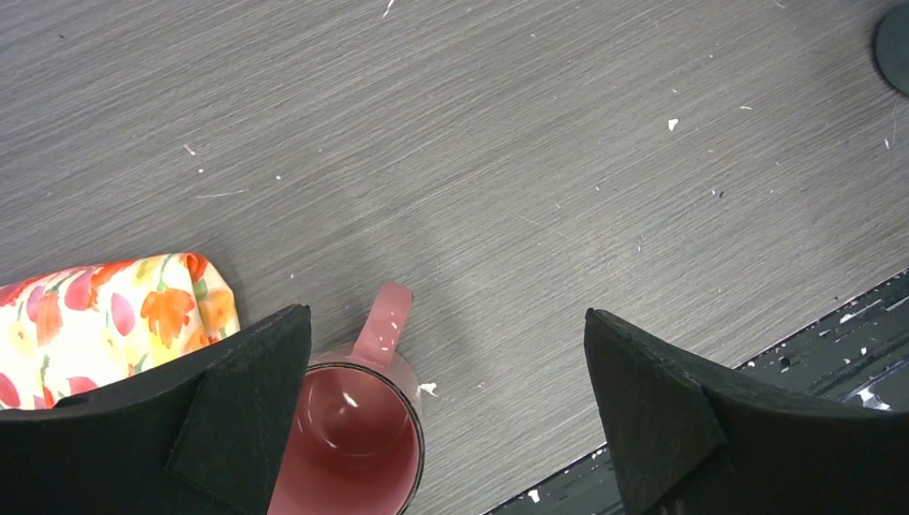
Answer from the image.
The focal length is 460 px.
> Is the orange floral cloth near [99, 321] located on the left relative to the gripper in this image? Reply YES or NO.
YES
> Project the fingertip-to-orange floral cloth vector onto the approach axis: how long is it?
Looks like 6.8 centimetres.
